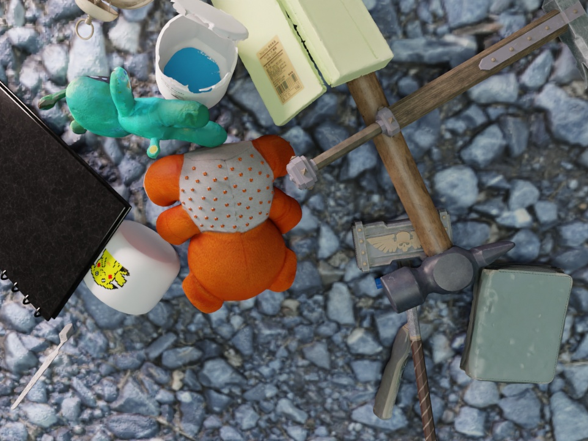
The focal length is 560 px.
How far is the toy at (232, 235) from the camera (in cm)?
59.5
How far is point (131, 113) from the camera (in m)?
0.520
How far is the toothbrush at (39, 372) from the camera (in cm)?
61.7
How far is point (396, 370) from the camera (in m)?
0.641
